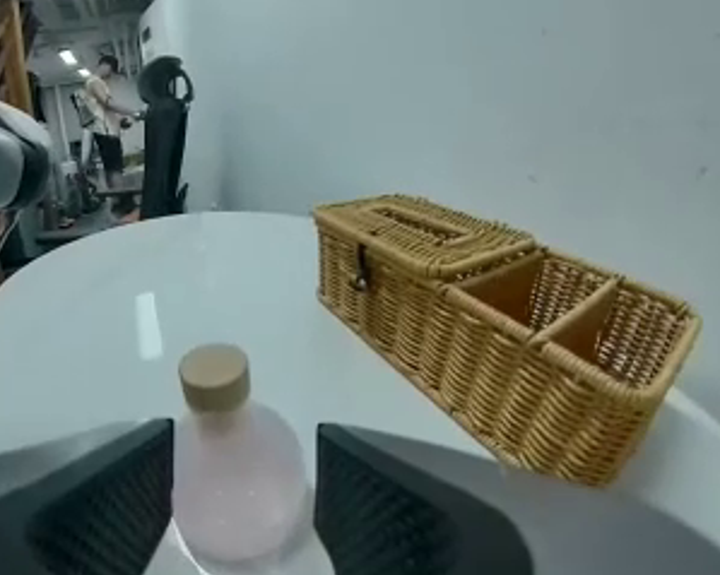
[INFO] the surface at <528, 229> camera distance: 43.4 centimeters
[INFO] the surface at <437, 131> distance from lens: 51.0 centimeters
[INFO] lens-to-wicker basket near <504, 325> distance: 24.0 centimeters
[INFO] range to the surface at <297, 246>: 57.2 centimeters
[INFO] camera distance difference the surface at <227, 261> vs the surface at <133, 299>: 11.7 centimeters
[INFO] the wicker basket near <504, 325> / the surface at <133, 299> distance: 40.5 centimeters
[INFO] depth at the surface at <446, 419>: 29.2 centimeters
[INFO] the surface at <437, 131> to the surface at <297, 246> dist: 27.2 centimeters
